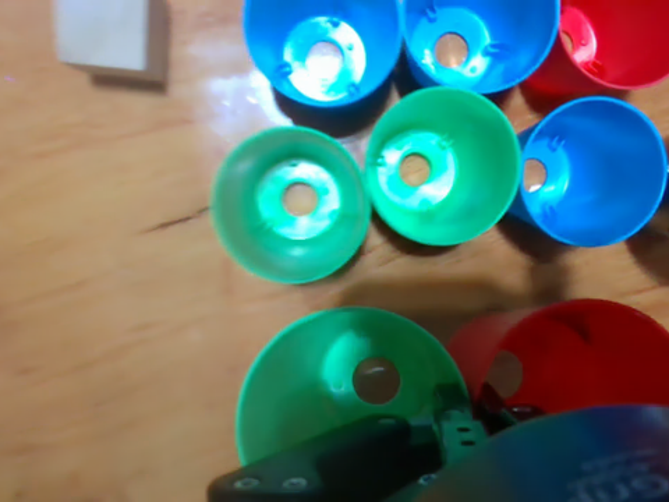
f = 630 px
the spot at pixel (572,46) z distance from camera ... 0.396 m
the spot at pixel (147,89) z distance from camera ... 0.395 m
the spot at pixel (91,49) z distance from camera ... 0.341 m
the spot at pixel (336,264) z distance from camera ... 0.314 m
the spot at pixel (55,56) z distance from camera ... 0.391 m
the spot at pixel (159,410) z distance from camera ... 0.423 m
